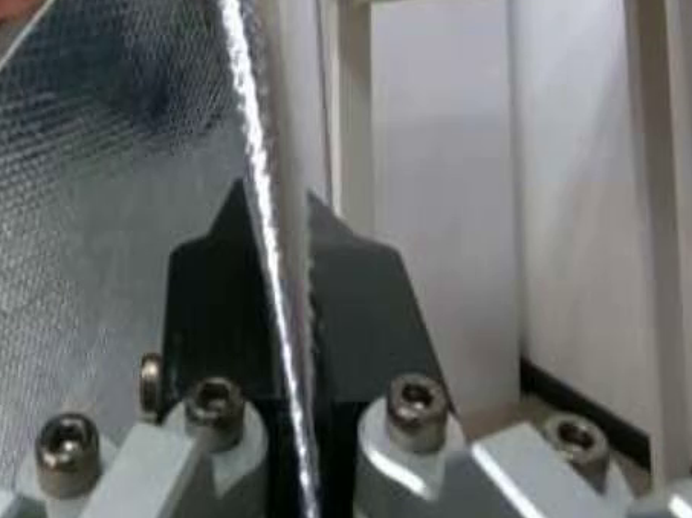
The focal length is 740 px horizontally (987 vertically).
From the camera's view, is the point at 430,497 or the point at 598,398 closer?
the point at 430,497

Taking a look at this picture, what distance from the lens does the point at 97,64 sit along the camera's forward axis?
5.64 inches

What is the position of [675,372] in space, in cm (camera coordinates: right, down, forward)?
(48.7, 12.5, 123.2)

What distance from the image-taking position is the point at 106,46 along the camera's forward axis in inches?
5.61

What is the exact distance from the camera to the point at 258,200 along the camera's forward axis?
111 mm

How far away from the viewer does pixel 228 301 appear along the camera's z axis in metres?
0.109

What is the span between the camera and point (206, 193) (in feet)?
0.523

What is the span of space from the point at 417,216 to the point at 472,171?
13.4 centimetres

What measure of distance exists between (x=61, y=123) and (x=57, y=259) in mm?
23

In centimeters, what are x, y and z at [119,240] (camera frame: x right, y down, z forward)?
(-5.0, -0.3, 15.7)

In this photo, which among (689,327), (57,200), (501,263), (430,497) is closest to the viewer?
(430,497)

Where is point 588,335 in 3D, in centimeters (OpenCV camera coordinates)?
(44.8, 10.6, 151.7)

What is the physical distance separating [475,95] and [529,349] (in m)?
0.441

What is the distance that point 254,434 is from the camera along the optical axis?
9.6 cm

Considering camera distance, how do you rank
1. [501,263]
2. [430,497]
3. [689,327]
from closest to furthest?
[430,497] < [689,327] < [501,263]

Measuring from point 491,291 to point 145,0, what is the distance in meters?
1.545

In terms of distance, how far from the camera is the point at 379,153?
1508 millimetres

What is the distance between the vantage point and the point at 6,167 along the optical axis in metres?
0.143

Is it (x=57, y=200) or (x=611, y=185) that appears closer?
(x=57, y=200)

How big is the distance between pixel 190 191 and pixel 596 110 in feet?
4.419

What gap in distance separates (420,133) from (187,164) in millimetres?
1398

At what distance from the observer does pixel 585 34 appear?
1401 mm

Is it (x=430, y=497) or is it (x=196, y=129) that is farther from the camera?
(x=196, y=129)
